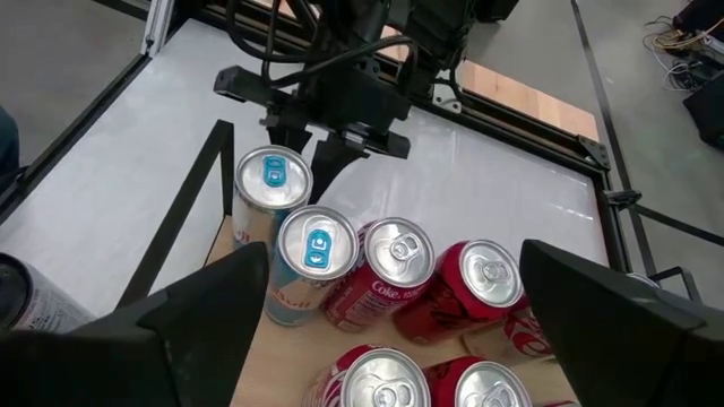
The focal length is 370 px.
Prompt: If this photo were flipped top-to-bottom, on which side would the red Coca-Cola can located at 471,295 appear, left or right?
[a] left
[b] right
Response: b

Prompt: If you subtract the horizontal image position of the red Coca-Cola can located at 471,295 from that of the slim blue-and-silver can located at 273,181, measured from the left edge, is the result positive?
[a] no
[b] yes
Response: a

